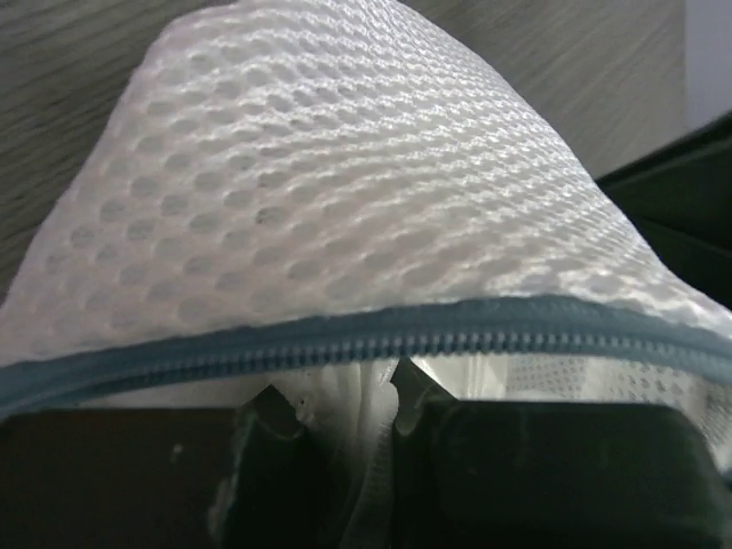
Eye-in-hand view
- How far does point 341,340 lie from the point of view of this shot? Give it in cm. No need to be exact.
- 6 cm.
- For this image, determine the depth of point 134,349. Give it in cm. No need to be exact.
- 6 cm.
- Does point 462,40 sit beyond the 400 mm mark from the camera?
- Nope.
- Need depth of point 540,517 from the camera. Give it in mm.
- 29 mm.
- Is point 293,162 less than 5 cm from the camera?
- Nope.
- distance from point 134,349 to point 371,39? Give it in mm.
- 71 mm.
